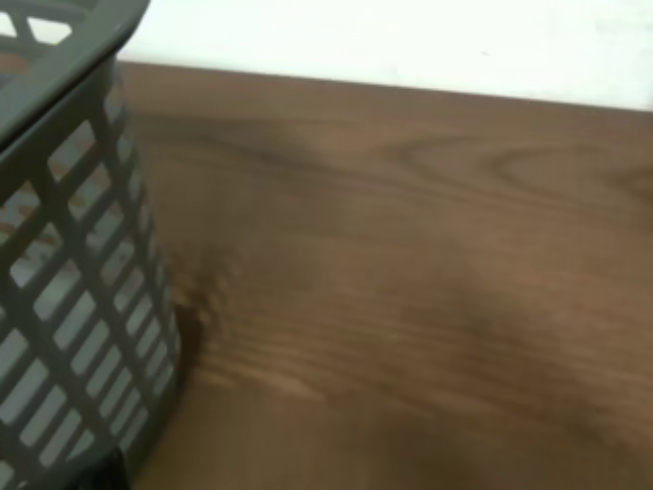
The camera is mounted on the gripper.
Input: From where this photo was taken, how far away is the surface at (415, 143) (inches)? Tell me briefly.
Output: 23.6 in, roughly.
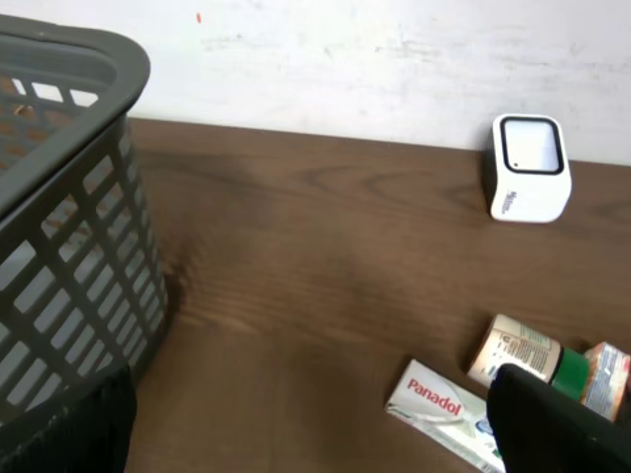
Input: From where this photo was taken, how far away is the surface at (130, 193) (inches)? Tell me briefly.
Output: 11.8 in, roughly.
